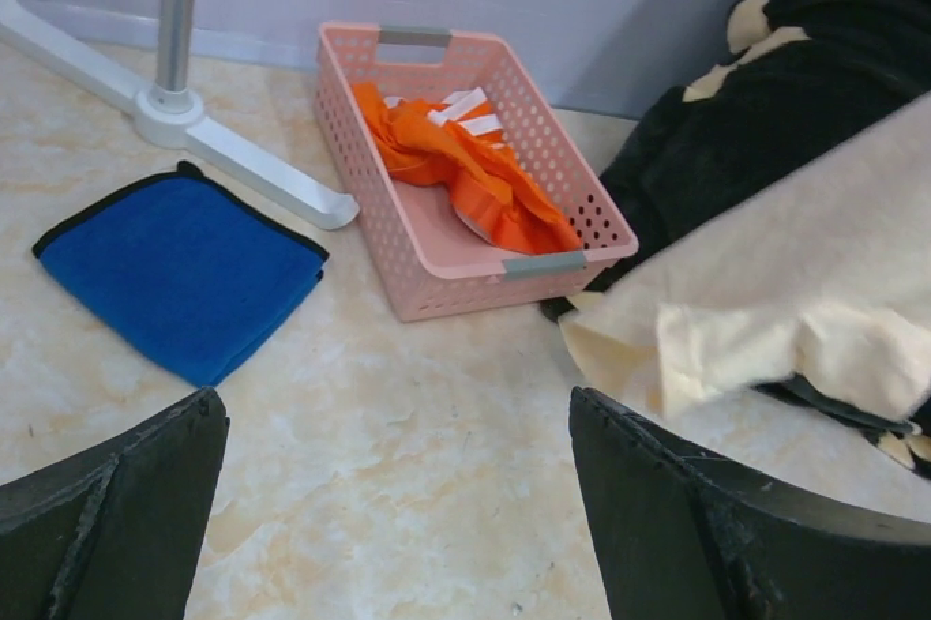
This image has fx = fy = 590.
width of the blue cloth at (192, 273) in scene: 16.5 centimeters
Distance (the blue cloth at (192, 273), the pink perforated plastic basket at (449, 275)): 18.8 centimeters
